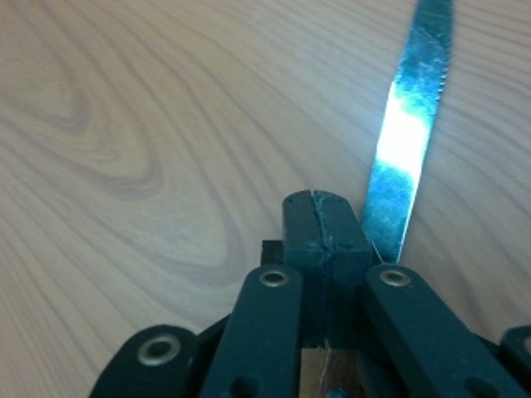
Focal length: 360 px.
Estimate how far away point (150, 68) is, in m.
0.149
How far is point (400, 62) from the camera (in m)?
0.123
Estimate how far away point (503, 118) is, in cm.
10.9
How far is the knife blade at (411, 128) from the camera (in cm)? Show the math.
Physical size ≈ 1.5 cm
Endpoints: (383, 121), (431, 133)
Size in pixels = √((431 − 383)² + (133 − 121)²) = 49 px
Distance from the camera = focal length × physical size ÷ size in pixels = 360 × 1.5 ÷ 49 = 11.0 cm
